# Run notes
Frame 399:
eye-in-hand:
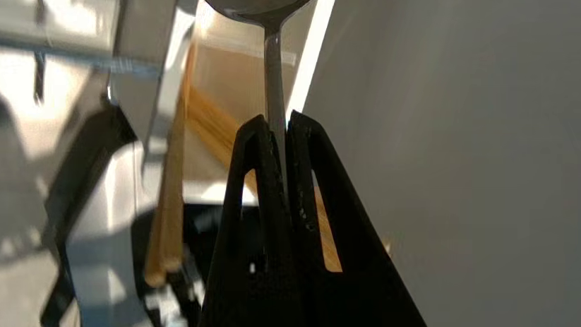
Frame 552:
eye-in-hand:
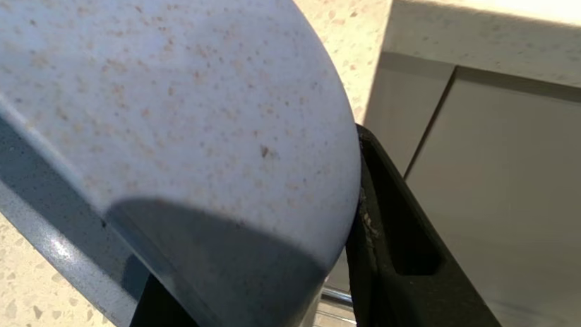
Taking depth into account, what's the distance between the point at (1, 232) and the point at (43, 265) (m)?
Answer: 0.023 m
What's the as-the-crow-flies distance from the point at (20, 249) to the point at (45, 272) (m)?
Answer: 0.015 m
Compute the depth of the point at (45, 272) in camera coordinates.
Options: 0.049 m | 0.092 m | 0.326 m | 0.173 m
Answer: 0.173 m
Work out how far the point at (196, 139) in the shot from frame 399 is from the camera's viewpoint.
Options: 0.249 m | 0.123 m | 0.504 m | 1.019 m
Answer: 0.249 m
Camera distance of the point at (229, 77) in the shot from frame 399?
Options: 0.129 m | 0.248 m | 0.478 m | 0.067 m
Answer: 0.248 m
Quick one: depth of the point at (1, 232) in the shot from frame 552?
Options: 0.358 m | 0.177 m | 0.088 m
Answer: 0.177 m
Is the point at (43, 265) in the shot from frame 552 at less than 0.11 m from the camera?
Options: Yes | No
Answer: No
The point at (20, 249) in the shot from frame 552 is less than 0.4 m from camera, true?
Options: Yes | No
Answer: Yes
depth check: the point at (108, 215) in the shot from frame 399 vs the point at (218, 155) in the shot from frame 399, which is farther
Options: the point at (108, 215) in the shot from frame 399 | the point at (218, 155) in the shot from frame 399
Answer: the point at (108, 215) in the shot from frame 399
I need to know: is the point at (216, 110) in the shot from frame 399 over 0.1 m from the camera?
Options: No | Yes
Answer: Yes
